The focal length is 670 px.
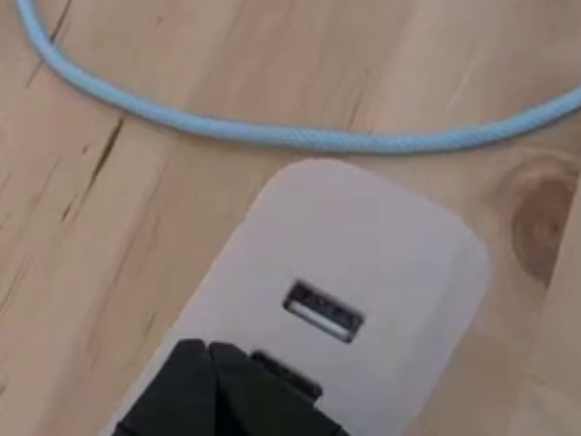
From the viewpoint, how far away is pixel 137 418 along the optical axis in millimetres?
73

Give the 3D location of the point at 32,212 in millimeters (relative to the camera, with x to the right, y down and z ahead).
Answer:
(-59, -1, 147)

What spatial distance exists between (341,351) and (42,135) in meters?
0.085

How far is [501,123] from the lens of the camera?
0.156 m

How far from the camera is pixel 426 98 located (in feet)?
0.526

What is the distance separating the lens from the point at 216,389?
0.085 meters

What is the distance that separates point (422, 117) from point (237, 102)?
4.1cm

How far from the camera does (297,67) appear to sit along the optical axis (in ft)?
0.533

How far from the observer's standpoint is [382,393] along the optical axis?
0.443ft

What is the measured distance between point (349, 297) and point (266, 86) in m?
0.054

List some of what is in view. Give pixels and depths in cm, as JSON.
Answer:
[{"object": "white power strip", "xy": [355, 285], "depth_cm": 14.3}]

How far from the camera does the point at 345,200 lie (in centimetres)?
15.0

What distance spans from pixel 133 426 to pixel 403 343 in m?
0.078

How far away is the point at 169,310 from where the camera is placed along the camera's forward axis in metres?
0.140

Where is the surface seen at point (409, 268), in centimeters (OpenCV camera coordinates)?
(2.3, 1.1, 14.5)
